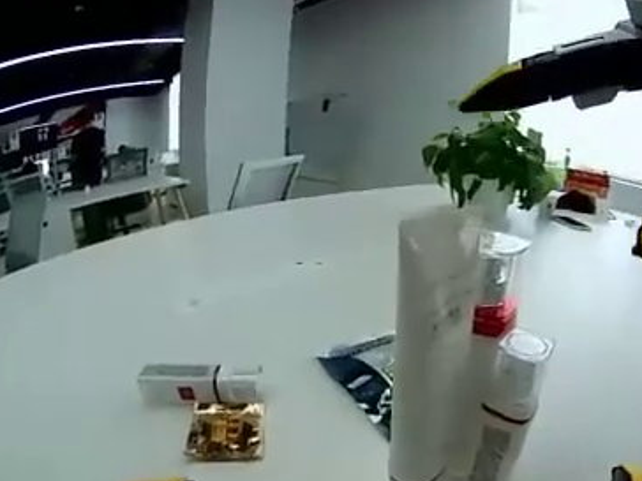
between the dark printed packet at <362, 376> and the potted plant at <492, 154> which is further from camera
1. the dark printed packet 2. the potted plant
2.
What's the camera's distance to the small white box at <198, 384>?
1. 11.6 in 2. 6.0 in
1.
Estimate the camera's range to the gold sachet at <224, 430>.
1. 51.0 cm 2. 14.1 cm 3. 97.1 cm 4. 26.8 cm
4.
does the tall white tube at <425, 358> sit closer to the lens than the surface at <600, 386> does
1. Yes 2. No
1.
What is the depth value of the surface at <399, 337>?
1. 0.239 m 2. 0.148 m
2.
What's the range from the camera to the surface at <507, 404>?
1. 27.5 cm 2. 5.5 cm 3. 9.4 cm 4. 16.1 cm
4.
